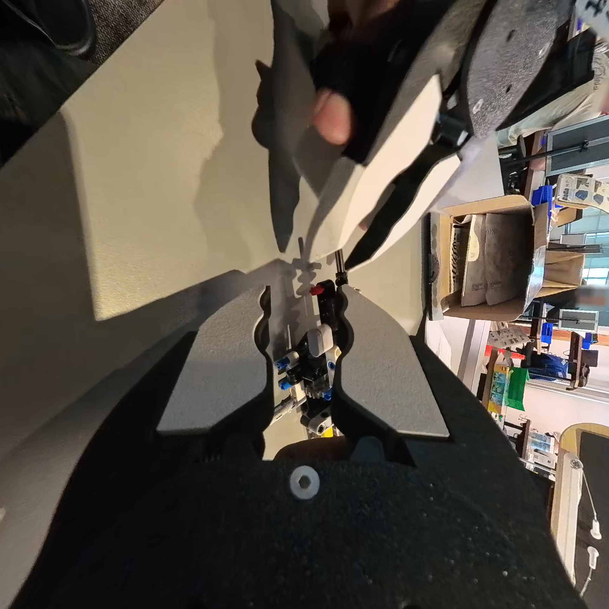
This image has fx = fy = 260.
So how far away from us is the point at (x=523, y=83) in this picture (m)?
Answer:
The point at (x=523, y=83) has a depth from the camera of 0.129 meters.
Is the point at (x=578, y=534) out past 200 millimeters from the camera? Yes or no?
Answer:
yes
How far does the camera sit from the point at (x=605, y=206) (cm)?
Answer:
The distance between the lens and the point at (x=605, y=206) is 207.7 centimeters.
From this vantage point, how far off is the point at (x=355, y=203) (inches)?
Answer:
From the viewpoint of this photo, the point at (x=355, y=203) is 4.9 inches away.
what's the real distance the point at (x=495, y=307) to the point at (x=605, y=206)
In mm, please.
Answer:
The real-world distance between the point at (x=495, y=307) and the point at (x=605, y=206) is approximately 2863 millimeters.
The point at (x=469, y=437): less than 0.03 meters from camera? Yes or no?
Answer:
no
